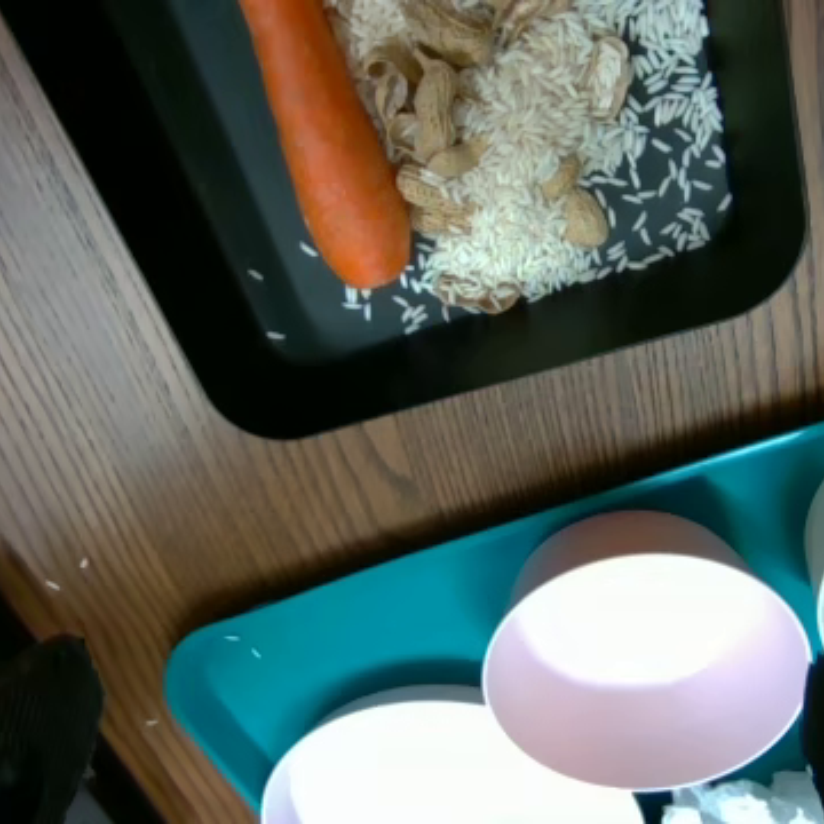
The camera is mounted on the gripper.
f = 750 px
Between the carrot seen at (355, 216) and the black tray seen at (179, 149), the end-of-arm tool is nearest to the carrot.
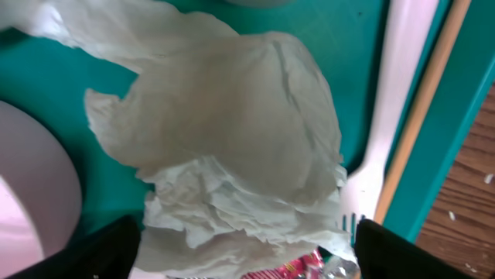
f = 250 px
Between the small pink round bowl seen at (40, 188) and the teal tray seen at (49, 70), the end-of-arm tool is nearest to the small pink round bowl.
